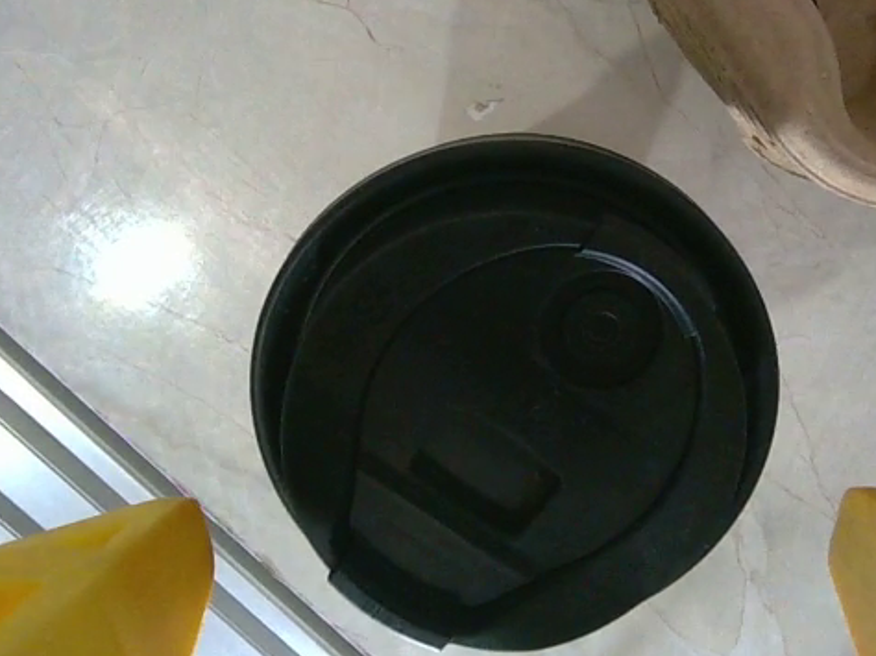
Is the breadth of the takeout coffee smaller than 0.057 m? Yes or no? No
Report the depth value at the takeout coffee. Approximately 0.108 m
